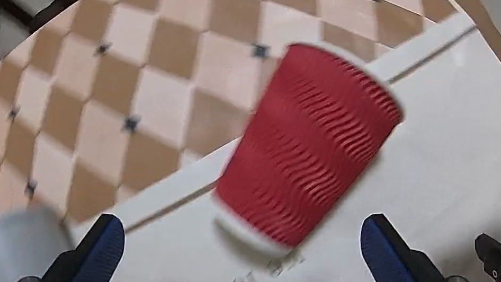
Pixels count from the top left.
> The red ribbed paper cup is how far from the camera? Report lengths in centimetres.
16.8 cm
> Find the true width of the red ribbed paper cup. Report lengths in centimetres.
7.0 cm
> How long is the red ribbed paper cup in reality? Report lengths in centimetres.
11.6 cm
